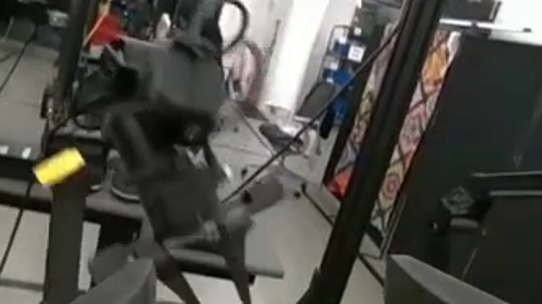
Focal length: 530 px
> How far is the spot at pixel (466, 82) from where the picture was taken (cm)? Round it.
391
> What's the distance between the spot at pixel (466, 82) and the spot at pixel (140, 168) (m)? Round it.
3.81
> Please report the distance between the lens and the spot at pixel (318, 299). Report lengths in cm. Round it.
76
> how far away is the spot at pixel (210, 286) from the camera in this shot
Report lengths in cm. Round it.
299
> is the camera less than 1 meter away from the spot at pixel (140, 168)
yes
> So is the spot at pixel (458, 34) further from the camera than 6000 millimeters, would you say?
no
